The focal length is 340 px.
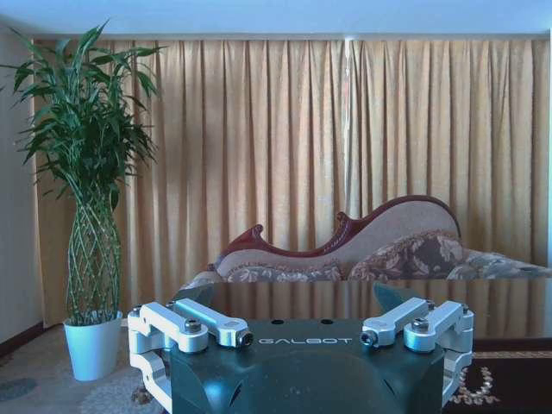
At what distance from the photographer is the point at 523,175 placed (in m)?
2.817

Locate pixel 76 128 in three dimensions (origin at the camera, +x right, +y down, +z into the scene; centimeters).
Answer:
(-114.4, -47.4, 192.0)

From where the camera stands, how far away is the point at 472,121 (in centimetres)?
283.3

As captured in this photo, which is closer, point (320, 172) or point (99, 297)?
point (99, 297)

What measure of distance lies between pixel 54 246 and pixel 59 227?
0.517 ft

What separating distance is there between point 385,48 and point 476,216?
1595 millimetres

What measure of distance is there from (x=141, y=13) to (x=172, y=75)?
1.969 ft

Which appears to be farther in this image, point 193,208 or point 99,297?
point 193,208

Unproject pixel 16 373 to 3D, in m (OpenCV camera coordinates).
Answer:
(-1.627, 1.017, 2.108)

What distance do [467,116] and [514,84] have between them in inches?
19.29

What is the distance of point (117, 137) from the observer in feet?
6.213

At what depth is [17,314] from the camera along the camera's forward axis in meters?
2.497

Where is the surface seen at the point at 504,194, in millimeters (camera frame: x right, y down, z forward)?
(1928, -142, 2852)

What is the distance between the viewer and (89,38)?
1.883m

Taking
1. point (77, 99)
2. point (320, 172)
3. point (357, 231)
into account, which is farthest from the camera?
point (320, 172)

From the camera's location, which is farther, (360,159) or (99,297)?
(360,159)

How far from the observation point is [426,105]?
9.200 ft

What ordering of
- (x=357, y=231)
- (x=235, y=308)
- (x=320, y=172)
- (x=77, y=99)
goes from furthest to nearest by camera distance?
1. (x=320, y=172)
2. (x=357, y=231)
3. (x=77, y=99)
4. (x=235, y=308)

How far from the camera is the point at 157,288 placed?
2765mm

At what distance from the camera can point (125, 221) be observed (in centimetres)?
275.0

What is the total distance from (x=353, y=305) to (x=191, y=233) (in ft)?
7.038

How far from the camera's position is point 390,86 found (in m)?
2.802

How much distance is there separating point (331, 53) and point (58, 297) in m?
2.996
